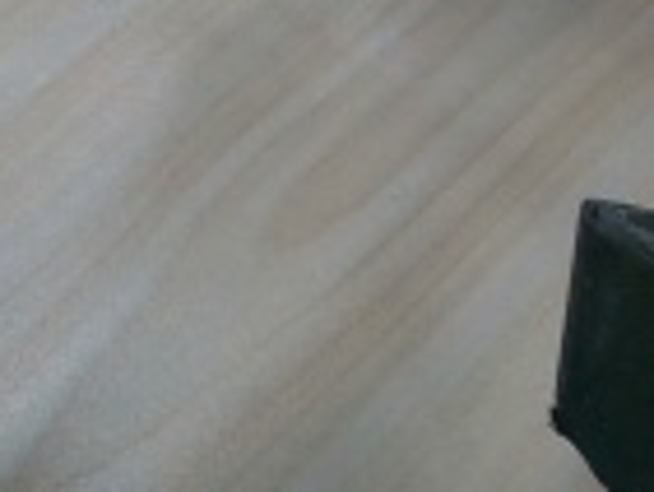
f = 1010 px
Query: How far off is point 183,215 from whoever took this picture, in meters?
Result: 0.142
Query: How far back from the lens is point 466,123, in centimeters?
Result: 15.7
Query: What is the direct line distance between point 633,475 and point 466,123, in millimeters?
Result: 75
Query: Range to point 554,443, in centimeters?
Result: 13.5
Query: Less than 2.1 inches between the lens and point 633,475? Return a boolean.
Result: False
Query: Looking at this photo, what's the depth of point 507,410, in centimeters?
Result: 13.6
